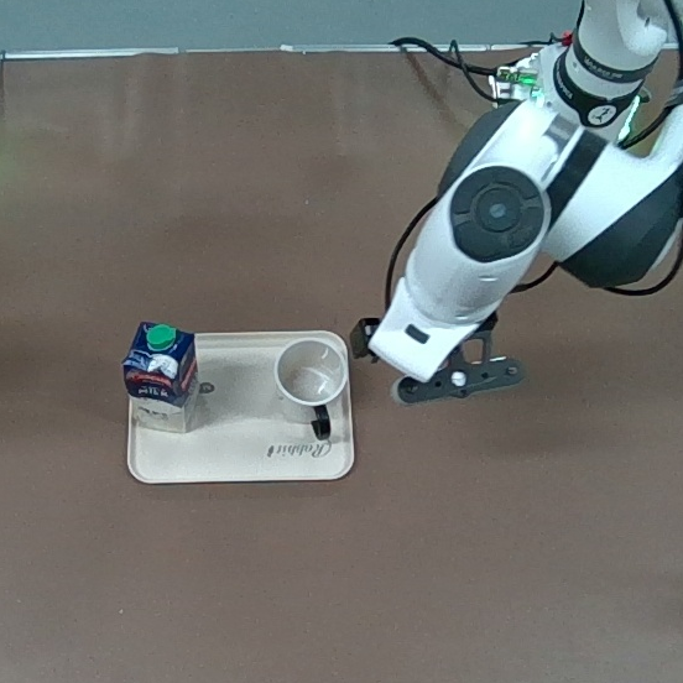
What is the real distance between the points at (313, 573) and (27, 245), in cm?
64.8
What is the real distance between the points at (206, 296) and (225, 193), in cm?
17.2
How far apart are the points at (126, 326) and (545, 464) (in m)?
0.612
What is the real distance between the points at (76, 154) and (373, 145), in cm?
47.0
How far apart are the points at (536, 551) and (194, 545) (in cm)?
44.4
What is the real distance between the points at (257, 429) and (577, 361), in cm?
46.2
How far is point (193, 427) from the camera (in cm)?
112.9
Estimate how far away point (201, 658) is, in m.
1.020
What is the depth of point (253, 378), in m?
1.145
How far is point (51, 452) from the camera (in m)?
1.122
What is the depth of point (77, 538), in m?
1.081
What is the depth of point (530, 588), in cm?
104.3
